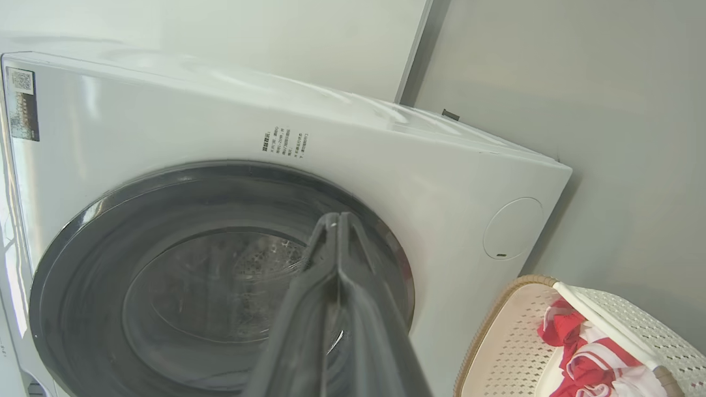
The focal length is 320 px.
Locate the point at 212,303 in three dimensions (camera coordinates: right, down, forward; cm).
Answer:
(-22.1, 16.5, 49.3)

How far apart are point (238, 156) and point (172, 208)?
0.314 feet

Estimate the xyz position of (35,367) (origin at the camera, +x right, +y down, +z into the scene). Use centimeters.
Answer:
(-46.2, 24.6, 43.1)

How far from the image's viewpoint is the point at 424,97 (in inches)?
43.38

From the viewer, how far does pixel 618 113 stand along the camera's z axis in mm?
465

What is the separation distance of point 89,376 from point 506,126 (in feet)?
2.767

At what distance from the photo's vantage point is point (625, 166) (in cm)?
44.4

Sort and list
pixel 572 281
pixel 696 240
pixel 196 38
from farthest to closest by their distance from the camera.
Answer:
1. pixel 196 38
2. pixel 572 281
3. pixel 696 240

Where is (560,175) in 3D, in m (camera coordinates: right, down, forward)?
(0.317, -0.035, 0.489)

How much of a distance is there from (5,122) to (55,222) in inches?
4.40

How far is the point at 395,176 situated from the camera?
1.374 ft

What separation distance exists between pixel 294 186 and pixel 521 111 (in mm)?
523

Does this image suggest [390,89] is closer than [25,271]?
No

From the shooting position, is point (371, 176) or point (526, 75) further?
point (526, 75)

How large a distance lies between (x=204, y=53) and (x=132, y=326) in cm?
75.2

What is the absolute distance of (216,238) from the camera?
426 millimetres

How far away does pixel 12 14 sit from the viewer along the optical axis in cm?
75.8

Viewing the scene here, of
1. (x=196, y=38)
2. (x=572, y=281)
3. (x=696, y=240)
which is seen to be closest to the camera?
(x=696, y=240)

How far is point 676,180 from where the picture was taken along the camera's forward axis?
38.0cm

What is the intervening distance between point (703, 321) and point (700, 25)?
1.156 feet

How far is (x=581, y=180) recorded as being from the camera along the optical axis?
0.504m

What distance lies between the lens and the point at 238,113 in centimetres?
35.0
